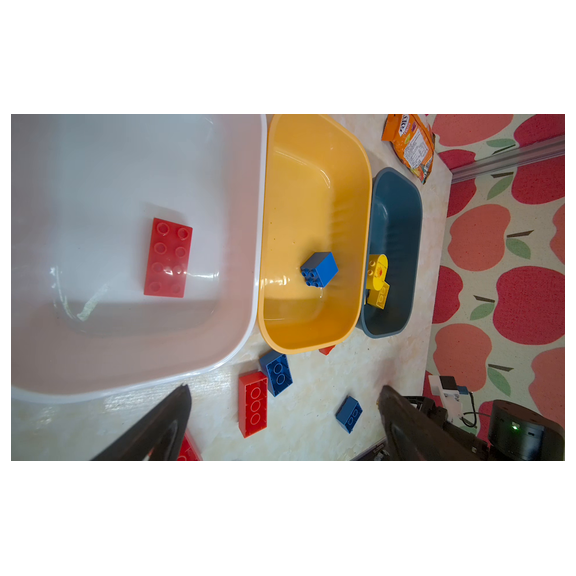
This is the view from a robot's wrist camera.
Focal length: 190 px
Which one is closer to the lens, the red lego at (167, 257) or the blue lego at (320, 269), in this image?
The red lego sits closer.
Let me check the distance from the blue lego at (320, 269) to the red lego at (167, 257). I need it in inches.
It's about 7.1 in.
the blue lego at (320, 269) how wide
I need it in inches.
2.1 in
